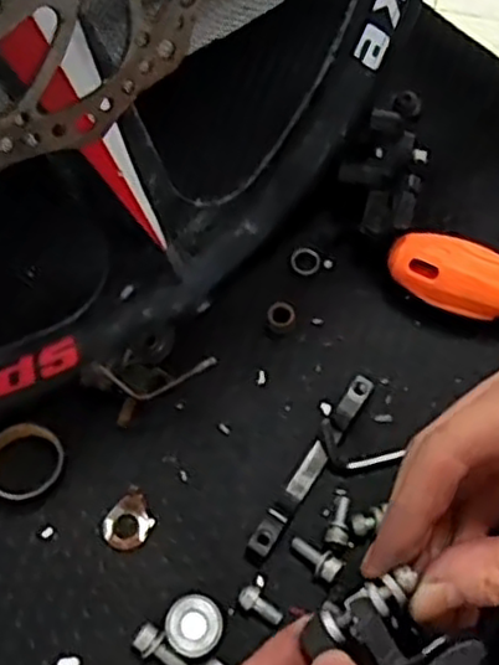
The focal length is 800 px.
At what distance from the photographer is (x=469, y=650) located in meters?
0.232

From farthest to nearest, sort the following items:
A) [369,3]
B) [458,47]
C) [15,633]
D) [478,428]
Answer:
1. [458,47]
2. [369,3]
3. [15,633]
4. [478,428]

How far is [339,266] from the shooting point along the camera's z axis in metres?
0.391

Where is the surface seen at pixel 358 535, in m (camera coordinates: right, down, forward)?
(0.044, 0.081, 0.332)

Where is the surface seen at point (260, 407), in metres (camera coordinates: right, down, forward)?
(0.005, 0.033, 0.360)

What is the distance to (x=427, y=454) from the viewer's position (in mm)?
254

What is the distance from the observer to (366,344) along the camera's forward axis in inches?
14.71

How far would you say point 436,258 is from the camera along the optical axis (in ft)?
1.168

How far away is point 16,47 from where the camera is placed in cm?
26.4

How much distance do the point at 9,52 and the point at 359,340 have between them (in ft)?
0.650

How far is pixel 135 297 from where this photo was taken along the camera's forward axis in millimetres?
371

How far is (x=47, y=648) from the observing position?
311mm

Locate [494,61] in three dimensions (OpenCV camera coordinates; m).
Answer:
(0.144, -0.159, 0.455)

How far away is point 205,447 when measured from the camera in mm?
352

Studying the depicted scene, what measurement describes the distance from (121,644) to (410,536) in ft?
0.414

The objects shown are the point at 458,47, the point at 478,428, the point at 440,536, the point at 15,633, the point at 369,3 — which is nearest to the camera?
the point at 478,428

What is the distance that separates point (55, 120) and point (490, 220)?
23.2 cm

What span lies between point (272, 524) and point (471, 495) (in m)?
0.084

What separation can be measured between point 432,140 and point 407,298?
98 mm

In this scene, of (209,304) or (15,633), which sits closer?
(15,633)

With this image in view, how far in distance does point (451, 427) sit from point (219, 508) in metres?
0.123

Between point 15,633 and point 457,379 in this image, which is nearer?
point 15,633

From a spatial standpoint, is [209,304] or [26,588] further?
[209,304]
